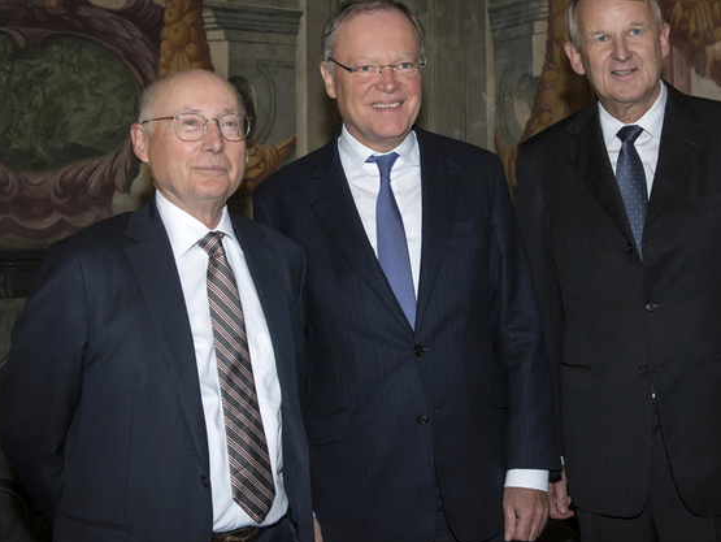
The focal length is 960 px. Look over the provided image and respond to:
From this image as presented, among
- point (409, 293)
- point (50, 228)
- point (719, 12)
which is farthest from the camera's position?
point (50, 228)

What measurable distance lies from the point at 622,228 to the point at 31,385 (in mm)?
1539

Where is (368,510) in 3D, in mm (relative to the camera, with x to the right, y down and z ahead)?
(20, 615, 2465)

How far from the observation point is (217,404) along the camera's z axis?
2.19m

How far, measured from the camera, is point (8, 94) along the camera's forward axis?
461 cm

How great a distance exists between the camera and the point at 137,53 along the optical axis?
4.90 meters

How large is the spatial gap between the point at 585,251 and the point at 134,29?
310 cm

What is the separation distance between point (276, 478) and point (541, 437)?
704 mm

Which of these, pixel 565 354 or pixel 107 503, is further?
pixel 565 354

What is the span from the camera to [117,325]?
7.02 feet

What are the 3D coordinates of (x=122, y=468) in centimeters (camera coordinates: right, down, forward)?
(-52, 43, 211)

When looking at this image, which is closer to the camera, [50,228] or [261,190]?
[261,190]

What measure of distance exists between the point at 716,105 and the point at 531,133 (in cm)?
248

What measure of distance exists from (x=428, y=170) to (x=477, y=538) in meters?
0.98

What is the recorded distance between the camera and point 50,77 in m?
4.70

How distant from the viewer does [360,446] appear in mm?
2484

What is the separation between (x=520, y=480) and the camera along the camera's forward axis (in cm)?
250

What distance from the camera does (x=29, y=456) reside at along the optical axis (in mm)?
2219

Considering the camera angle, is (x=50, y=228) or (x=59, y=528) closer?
(x=59, y=528)

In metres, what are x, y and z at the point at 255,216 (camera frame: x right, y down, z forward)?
(-0.30, -0.16, 2.77)

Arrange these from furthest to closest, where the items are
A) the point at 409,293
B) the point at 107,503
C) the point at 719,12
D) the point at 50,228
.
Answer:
1. the point at 50,228
2. the point at 719,12
3. the point at 409,293
4. the point at 107,503

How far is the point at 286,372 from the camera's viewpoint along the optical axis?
2.33 meters

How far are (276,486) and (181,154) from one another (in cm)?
82
